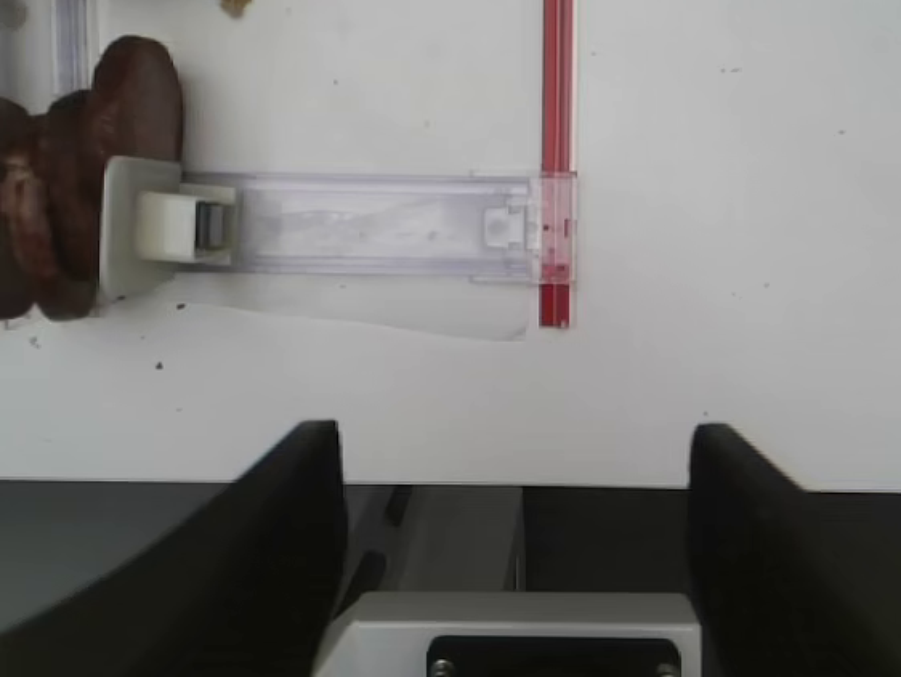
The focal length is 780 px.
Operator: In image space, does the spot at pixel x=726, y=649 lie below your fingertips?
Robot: Yes
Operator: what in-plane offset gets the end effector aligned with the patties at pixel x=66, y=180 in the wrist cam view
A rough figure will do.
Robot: Left 12 centimetres, up 2 centimetres
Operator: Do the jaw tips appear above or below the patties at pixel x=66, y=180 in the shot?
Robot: Below
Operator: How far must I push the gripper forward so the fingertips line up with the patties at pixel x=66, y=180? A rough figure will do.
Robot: 11 centimetres
